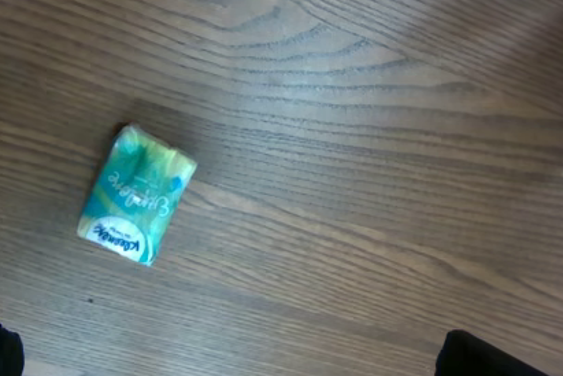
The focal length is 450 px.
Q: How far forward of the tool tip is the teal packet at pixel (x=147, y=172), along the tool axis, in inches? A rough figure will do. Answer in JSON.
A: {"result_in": 7}
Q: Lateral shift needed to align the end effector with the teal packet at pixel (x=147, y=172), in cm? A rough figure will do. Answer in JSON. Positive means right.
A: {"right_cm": -4}
